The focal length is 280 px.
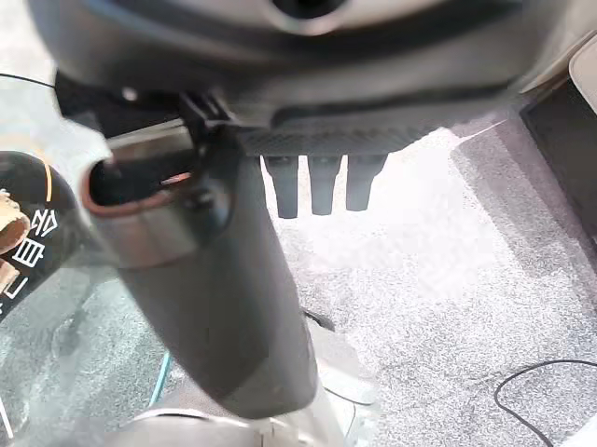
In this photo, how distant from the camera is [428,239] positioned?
0.579m

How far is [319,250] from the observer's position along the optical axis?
0.584m

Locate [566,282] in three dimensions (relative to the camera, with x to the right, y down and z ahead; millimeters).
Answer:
(527, 96, 550)

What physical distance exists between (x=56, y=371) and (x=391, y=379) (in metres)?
0.657

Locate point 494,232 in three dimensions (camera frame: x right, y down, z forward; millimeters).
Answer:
(403, -3, 577)

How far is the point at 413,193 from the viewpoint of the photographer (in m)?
0.605

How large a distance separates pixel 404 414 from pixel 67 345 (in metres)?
0.670

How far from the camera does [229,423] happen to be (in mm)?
145

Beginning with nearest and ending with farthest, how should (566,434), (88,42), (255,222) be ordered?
(88,42) < (255,222) < (566,434)

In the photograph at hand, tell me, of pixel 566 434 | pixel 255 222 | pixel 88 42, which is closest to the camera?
pixel 88 42

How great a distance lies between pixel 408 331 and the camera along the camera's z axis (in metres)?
0.543

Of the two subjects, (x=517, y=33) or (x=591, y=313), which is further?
(x=591, y=313)

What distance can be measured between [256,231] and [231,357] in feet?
0.110

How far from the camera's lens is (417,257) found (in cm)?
57.2

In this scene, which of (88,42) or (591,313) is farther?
(591,313)

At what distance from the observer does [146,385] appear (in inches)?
21.52

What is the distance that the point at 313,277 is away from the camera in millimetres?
572

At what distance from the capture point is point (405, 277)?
22.21 inches

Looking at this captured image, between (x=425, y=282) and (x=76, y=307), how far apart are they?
0.714 metres

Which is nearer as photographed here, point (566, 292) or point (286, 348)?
point (286, 348)

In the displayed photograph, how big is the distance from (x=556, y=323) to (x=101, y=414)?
2.905 feet

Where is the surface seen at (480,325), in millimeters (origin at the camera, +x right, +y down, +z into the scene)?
(351, 175, 540)

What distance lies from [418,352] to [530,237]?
0.329m
